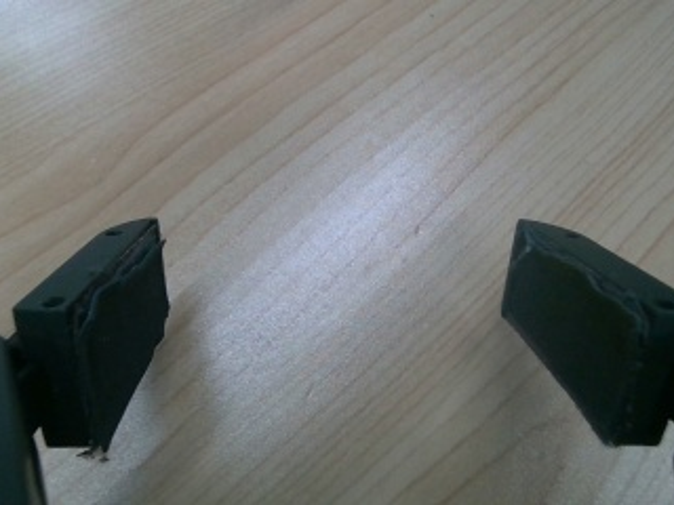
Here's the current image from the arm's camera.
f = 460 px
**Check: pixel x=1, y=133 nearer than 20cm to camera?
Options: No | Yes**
Yes

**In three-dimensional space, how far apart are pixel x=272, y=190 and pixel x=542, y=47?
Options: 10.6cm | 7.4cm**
10.6cm

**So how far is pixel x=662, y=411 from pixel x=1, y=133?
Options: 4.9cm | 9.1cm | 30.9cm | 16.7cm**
16.7cm

